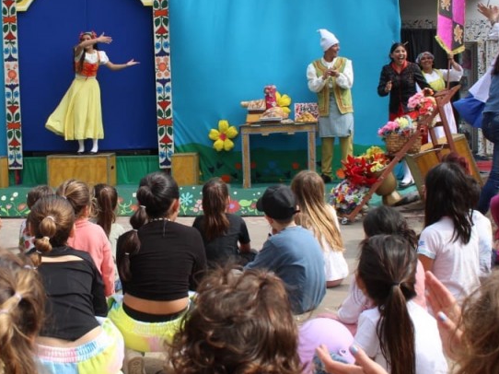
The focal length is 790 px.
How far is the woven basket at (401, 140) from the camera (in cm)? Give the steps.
Edges: (385, 147), (421, 143)
True size ≈ 29.4 cm
Size in the image = √((421 - 385)² + (147 - 143)²) = 36 px
Distance from the camera = focal length · true size / size in the image = 790 · 29.4 / 36 = 645.2 cm
